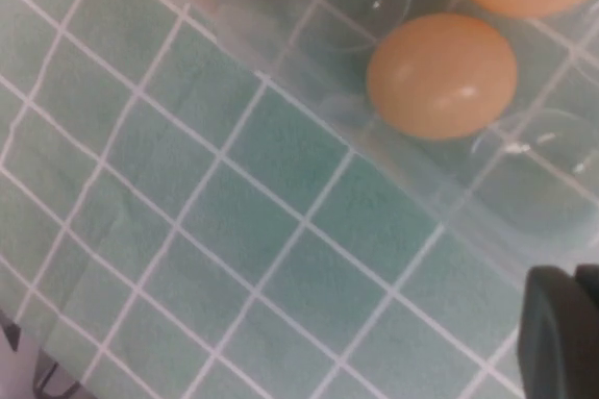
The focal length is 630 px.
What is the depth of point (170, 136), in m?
0.290
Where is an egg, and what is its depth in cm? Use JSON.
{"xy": [443, 72], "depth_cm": 21.3}
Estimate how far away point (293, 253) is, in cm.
28.0
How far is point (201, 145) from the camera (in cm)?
28.6
